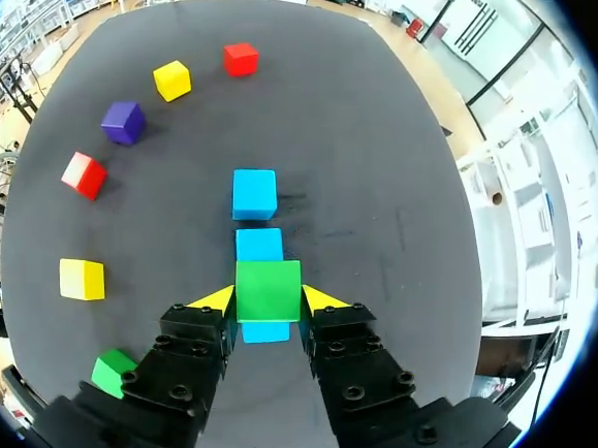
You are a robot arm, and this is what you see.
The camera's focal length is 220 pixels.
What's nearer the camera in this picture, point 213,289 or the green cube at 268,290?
The green cube at 268,290.
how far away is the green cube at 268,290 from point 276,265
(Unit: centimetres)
1.3 centimetres.
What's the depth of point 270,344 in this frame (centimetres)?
15.2 centimetres.
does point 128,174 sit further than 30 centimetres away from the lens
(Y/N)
N.
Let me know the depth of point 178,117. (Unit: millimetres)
173 millimetres.
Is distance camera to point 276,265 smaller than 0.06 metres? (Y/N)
N.
